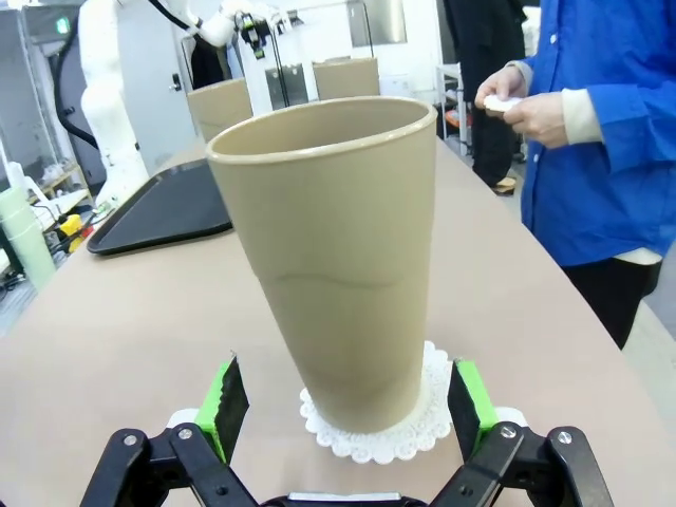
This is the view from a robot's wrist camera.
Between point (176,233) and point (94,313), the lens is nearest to point (94,313).
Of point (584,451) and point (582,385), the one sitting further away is point (582,385).
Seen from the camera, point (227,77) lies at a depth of 144 inches.
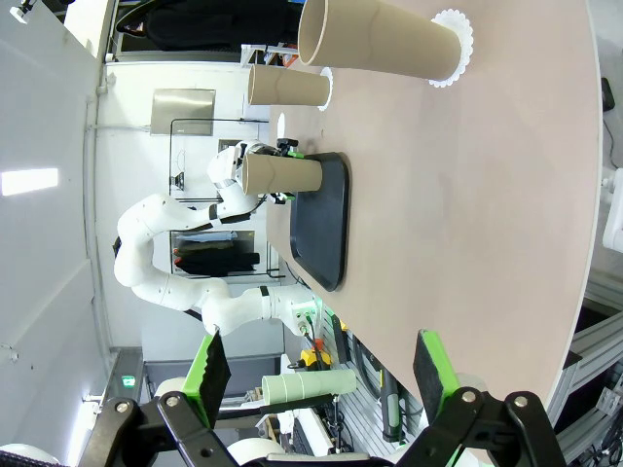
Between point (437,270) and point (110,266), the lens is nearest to point (437,270).
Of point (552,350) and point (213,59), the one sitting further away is point (213,59).
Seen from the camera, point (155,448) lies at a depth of 4 inches.
